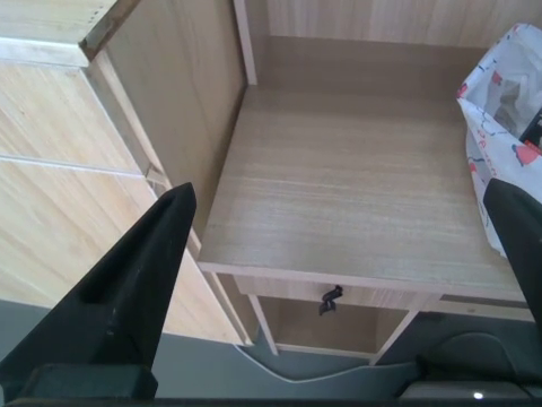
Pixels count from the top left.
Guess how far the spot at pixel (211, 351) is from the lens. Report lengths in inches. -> About 43.4 inches
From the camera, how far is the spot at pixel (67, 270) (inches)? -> About 28.9 inches
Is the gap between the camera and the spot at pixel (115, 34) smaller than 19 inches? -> Yes
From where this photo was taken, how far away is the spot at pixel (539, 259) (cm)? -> About 9.4 centimeters
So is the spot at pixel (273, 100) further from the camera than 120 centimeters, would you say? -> No
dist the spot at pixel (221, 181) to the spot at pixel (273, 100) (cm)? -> About 17.9 centimeters
